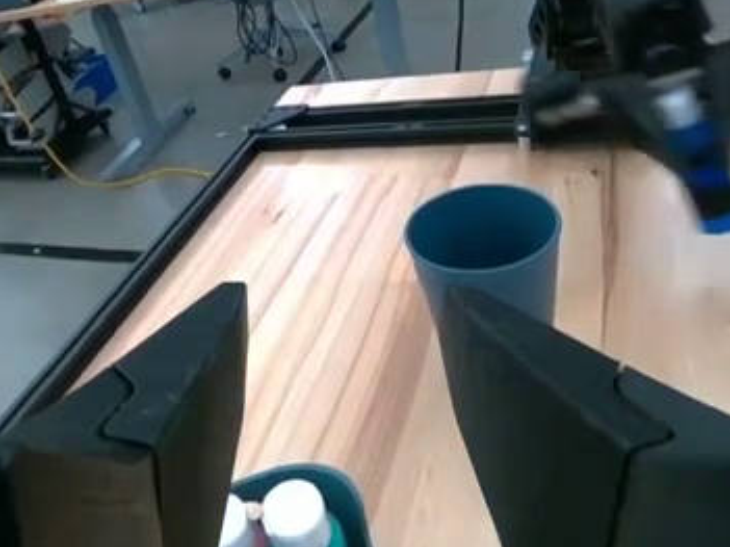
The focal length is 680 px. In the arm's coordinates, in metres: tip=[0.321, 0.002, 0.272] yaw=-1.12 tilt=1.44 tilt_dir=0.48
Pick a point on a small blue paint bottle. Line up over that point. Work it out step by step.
Small blue paint bottle: pixel (699, 177)
Spot straight below the gripper: below the picture
Gap right in the picture ≈ 0.214 m
Gap up in the picture ≈ 0.283 m
Picture right, in the arm's axes = (cos(yaw), sin(yaw)) = (cos(-1.12), sin(-1.12)) = (0.436, -0.900)
Picture up, in the arm's axes = (-sin(yaw), cos(yaw)) = (0.900, 0.436)
Move = gap right · picture right + gap up · picture up = 0.214 · (0.436, -0.900) + 0.283 · (0.900, 0.436) = (0.348, -0.069) m
Goal = tip + move = (0.321, 0.002) + (0.348, -0.069) = (0.669, -0.067) m
Length of the move = √(0.348² + (-0.069)²) = 0.355 m
Already lined up (within 0.02 m)? 0.355 ≥ 0.02, so no
